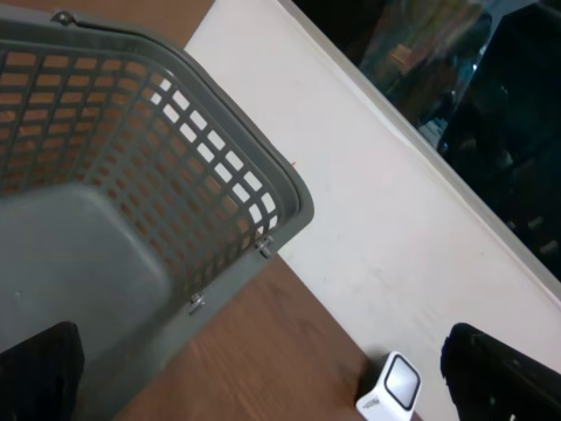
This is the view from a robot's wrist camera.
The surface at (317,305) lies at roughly 82.0 cm from the camera.
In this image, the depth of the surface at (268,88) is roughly 76.5 cm.
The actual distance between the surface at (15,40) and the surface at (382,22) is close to 60.9 cm.
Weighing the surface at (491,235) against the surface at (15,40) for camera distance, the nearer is the surface at (15,40).
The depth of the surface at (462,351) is 8.9 cm.
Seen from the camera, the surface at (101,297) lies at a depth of 46.1 cm.
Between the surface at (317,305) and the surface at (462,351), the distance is 75.1 cm.
